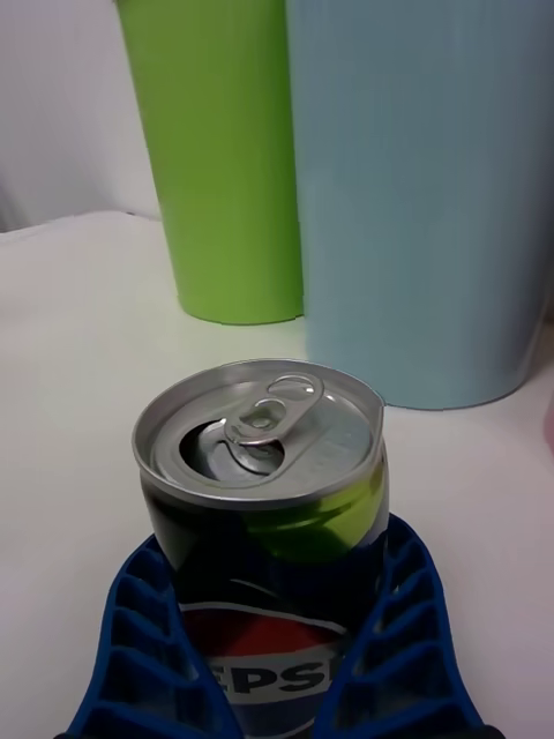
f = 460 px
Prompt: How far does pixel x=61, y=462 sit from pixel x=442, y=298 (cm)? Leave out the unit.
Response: 21.7

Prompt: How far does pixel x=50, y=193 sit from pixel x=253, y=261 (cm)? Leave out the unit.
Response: 88.2

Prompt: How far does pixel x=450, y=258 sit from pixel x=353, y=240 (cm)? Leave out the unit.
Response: 4.7

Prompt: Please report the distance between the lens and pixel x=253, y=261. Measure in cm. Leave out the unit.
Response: 34.0

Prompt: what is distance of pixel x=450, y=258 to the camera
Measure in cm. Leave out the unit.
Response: 21.1

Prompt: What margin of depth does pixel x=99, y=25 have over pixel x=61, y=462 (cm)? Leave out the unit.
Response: 35.9

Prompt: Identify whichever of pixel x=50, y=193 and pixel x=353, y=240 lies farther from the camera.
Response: pixel x=50, y=193

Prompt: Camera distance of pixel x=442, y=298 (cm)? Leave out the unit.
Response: 22.3

